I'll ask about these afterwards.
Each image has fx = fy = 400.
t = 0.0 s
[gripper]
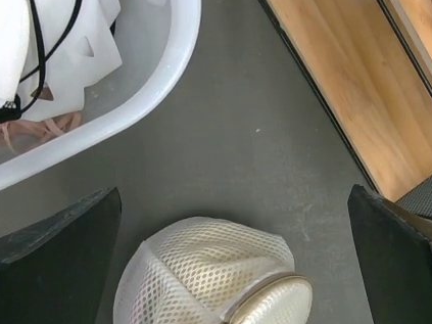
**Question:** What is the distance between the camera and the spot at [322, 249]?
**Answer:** 42.0 cm

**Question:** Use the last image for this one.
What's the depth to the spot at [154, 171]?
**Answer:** 39.0 cm

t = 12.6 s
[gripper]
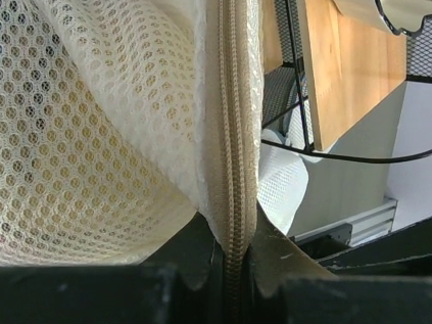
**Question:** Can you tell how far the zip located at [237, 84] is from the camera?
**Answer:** 8.9 cm

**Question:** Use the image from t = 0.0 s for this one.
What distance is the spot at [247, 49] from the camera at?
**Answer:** 40.3 cm

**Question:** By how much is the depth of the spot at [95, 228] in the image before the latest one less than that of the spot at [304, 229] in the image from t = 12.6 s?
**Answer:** 52.8 cm

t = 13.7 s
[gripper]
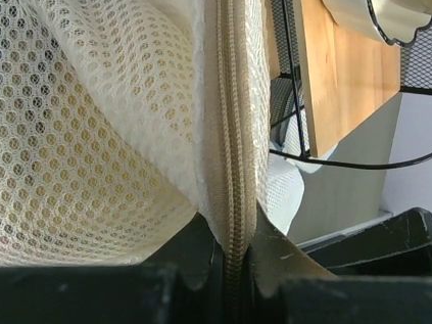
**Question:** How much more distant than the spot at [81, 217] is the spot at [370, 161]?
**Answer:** 63.4 cm

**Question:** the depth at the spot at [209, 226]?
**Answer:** 10.1 cm

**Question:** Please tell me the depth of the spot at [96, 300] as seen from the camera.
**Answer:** 3.3 cm

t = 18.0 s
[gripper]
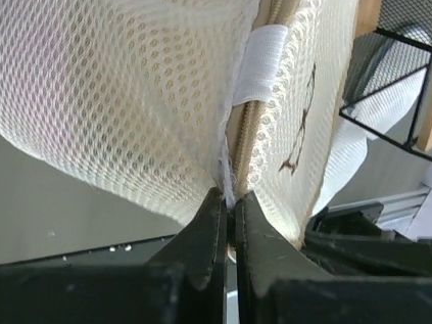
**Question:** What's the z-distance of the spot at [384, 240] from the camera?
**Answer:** 23.9 cm

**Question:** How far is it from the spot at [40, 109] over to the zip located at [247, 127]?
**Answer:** 9.7 cm

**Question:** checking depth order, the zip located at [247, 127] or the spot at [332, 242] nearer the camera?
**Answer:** the zip located at [247, 127]

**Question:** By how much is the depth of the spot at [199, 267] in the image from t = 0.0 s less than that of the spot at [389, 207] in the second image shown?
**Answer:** 57.4 cm

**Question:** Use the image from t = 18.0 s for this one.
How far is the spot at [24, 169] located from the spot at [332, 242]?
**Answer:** 21.9 cm

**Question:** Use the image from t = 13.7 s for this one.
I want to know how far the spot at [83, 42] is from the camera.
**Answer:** 12.6 cm

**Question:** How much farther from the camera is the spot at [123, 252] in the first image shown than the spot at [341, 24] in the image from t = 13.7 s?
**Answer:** 10.6 cm

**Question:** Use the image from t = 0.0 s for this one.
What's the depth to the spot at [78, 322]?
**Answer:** 11.5 cm

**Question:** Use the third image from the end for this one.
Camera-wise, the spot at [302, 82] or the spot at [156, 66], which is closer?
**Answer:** the spot at [156, 66]

